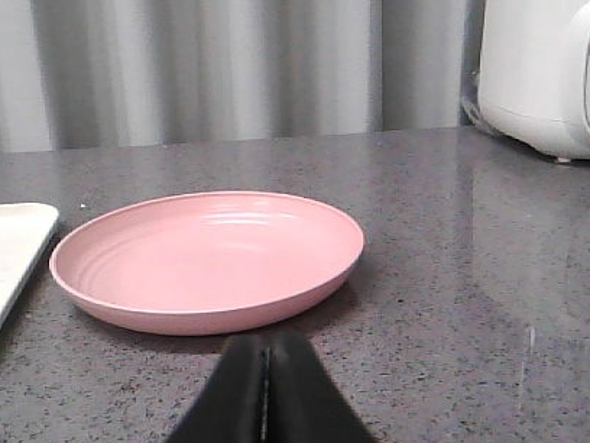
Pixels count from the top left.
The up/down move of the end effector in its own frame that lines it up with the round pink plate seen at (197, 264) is 5.2 in down.
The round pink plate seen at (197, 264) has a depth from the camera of 18.6 in.
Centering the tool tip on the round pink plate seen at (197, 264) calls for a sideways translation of 1.7 in to the left.
